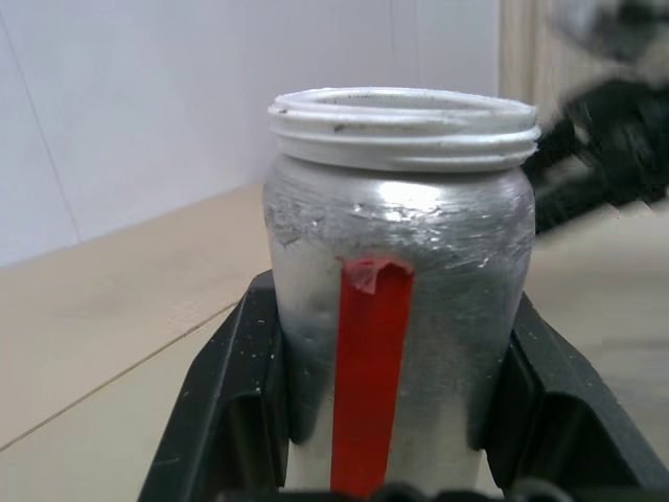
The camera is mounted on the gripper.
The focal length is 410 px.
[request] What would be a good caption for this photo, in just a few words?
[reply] Silvery jar held by black gripper
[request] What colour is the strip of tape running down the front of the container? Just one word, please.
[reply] Red
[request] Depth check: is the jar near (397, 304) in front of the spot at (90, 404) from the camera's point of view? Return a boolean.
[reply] True
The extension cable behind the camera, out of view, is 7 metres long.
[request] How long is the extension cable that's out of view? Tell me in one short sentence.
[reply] The extension cable is 7 metres long.
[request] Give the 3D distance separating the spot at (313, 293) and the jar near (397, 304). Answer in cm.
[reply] 1.3
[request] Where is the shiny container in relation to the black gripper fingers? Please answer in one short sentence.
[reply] The container is between the two black gripper fingers.
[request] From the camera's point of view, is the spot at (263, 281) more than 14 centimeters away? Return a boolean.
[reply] False
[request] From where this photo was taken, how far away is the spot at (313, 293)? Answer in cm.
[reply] 6.1
